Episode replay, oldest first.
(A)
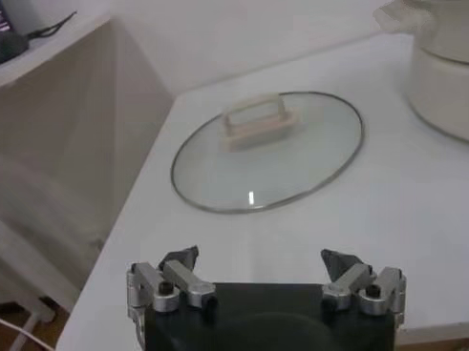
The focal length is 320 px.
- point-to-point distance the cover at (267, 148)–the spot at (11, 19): 63 cm.
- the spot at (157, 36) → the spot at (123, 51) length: 9 cm.
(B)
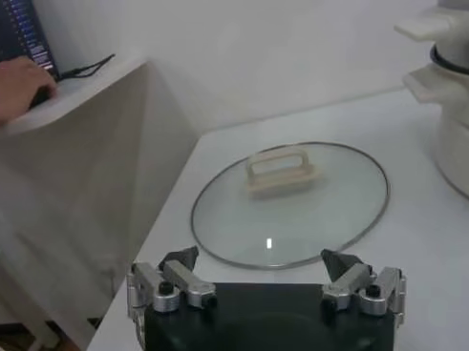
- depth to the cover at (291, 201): 43 cm.
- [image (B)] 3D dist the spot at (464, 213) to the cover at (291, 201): 20 cm.
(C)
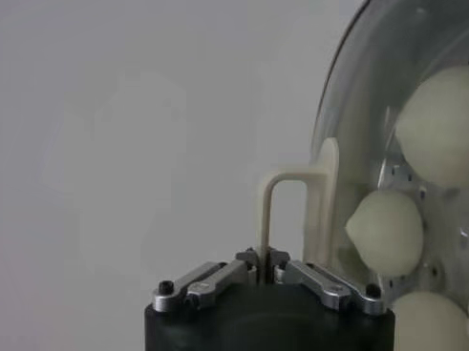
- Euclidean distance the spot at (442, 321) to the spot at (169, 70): 45 cm.
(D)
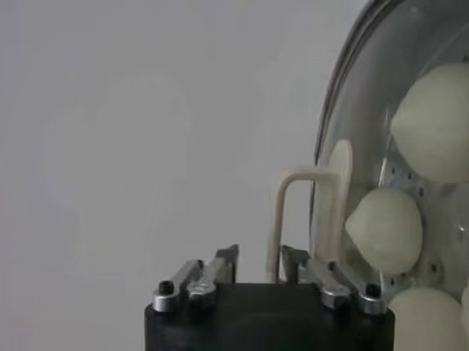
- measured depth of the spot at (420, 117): 20 cm.
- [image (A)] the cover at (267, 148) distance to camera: 43 cm.
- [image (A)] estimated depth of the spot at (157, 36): 67 cm.
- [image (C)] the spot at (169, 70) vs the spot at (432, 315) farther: The spot at (169, 70).
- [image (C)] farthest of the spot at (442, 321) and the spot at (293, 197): The spot at (293, 197).
